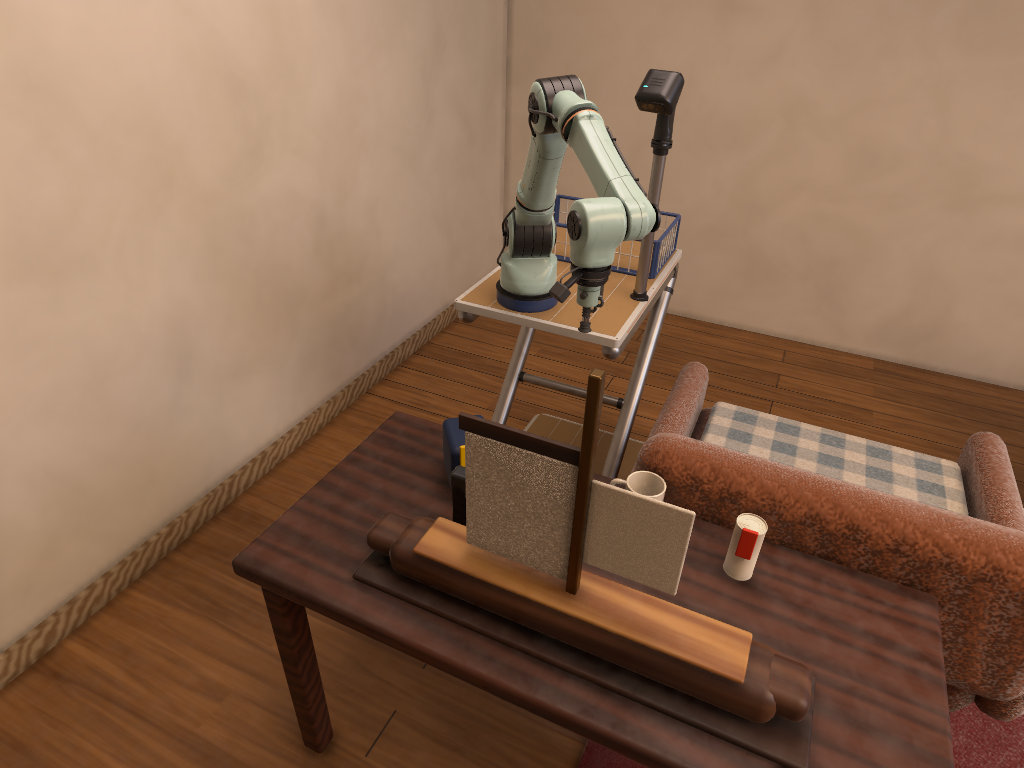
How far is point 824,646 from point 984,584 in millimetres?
341

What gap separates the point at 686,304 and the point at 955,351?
1.377m

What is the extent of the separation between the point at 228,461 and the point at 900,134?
3.240m

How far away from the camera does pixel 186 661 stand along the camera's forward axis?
6.238ft

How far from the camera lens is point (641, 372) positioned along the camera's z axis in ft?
6.904

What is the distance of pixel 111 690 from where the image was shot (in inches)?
71.67

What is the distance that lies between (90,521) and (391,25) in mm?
2144

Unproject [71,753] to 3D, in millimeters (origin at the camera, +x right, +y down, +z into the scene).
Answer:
(-1136, 953, 1675)

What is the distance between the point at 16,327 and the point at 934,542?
7.014ft

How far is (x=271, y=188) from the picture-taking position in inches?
89.82

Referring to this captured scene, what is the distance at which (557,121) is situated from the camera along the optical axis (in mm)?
1236

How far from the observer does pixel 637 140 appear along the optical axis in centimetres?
350.3

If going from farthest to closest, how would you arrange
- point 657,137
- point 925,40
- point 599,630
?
point 925,40, point 657,137, point 599,630

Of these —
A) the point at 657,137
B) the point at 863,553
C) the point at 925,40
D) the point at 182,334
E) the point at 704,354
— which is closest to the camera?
the point at 863,553

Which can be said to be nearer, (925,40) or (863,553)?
(863,553)

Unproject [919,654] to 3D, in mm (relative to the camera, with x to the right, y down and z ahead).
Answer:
(731, 485, 1164)

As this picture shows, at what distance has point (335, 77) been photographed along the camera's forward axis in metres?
2.429

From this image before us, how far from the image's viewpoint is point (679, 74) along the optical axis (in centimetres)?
145.0

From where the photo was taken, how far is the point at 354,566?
1.298 meters

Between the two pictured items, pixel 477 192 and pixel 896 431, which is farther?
pixel 477 192

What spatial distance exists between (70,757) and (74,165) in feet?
4.980

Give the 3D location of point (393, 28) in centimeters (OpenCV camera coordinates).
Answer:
(-48.5, -145.6, 265.9)

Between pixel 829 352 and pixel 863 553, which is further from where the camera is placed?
pixel 829 352
